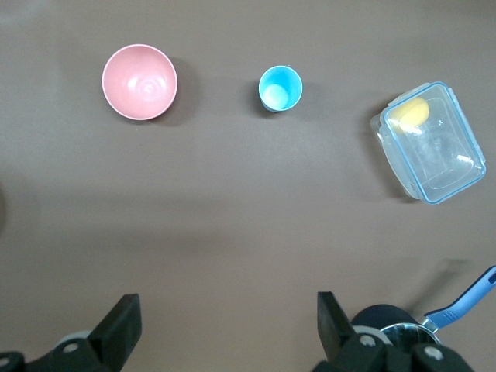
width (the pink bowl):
0.14 meters
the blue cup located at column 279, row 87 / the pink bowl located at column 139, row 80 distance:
0.27 meters
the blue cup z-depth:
0.59 meters
